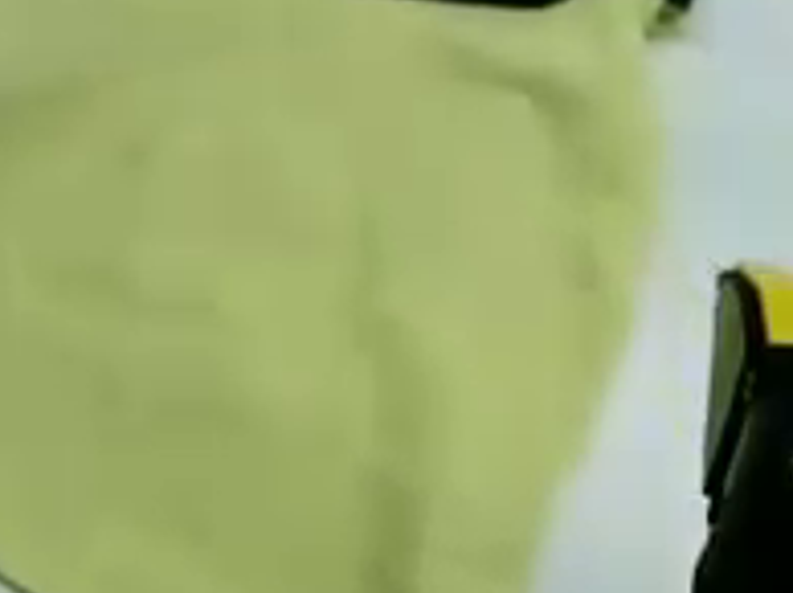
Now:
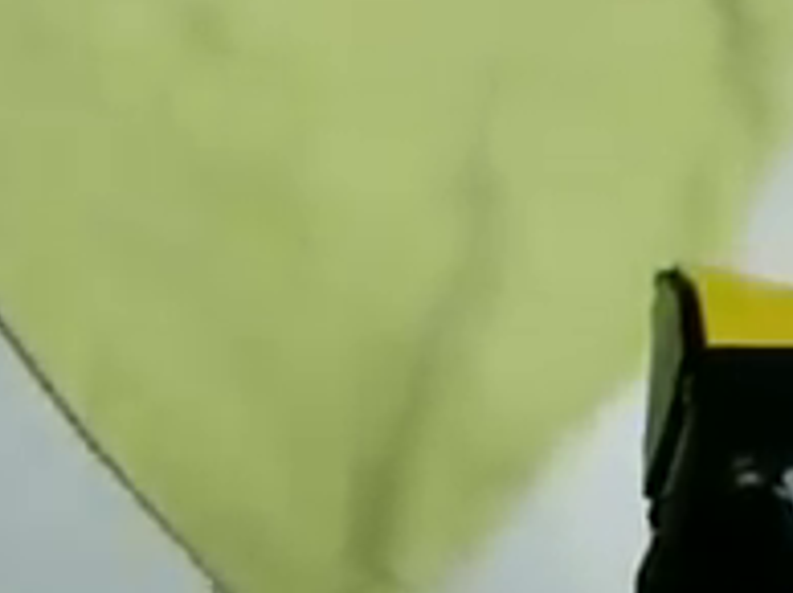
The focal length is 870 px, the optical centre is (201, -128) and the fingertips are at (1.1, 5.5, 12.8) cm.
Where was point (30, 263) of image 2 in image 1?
[35, 537]
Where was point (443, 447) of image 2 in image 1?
[440, 551]
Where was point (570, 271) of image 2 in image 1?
[495, 378]
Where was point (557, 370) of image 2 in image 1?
[522, 453]
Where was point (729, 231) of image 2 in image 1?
[626, 290]
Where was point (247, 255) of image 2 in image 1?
[207, 461]
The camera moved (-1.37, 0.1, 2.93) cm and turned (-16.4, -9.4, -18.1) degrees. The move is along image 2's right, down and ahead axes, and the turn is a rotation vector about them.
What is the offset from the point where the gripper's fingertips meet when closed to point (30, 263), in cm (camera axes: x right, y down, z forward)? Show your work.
Match in image 1: (35, 537)
Lens distortion: too large to triangulate
Depth by eye ≈ 18.0 cm
Right of the camera ≈ -3.9 cm
Down from the camera ≈ 8.8 cm
Offset = (right, down, depth) - fingertips = (-3.9, 8.8, 18.0) - (1.1, 5.5, 12.8) = (-5.0, 3.3, 5.2) cm
Would closing now pinch that exact spot? no
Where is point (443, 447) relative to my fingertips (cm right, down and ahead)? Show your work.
Match in image 1: (440, 551)
Lens distortion: too large to triangulate
Depth by eye ≈ 13.9 cm
Right of the camera ≈ 4.7 cm
Down from the camera ≈ 11.3 cm
Offset = (right, down, depth) - fingertips = (4.7, 11.3, 13.9) - (1.1, 5.5, 12.8) = (3.6, 5.8, 1.1) cm
Would closing now pinch that exact spot? no
